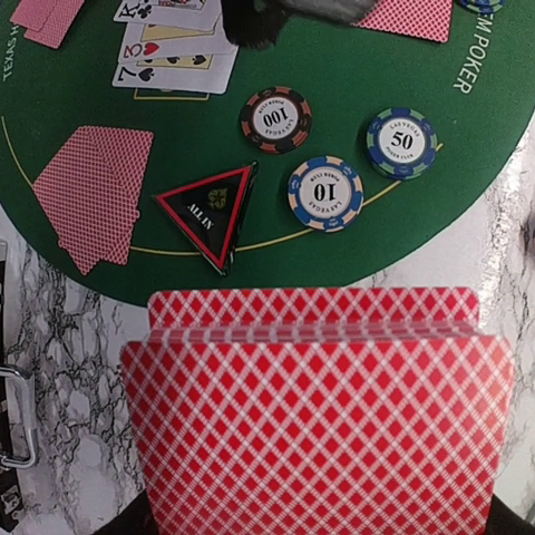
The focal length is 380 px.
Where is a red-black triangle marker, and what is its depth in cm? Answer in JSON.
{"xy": [208, 206], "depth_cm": 20.6}
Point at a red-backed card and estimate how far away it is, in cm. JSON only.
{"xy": [424, 19], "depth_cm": 19.2}
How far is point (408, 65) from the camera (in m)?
0.20
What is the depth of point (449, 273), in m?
0.21
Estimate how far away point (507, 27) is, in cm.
18.9
